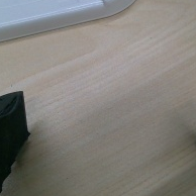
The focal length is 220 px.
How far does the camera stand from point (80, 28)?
0.13m

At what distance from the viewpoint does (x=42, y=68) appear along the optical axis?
4.76 inches

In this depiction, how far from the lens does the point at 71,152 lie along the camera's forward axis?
10.0 centimetres

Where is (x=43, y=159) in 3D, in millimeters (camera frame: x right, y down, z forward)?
(-24, 27, 99)

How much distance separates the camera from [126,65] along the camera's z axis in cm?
12.2

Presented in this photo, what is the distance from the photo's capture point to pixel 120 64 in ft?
0.40

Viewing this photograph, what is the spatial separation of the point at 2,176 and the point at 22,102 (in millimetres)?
28

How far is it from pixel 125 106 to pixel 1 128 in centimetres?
6.1

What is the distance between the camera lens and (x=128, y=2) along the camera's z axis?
0.14 m

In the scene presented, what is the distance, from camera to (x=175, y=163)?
0.10m

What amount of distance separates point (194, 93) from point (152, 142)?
36 millimetres

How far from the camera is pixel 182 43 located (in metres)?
0.13

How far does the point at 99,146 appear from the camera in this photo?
102mm

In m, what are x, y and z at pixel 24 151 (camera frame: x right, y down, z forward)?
(-0.034, 0.024, 0.100)

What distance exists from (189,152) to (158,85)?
3.7 centimetres

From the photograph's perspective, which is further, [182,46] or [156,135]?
[182,46]

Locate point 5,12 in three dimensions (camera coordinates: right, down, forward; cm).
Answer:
(-5.4, -5.0, 12.6)

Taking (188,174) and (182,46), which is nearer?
(188,174)

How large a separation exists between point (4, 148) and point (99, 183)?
4.4cm

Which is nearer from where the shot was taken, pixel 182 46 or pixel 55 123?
pixel 55 123

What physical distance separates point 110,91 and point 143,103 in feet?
0.06
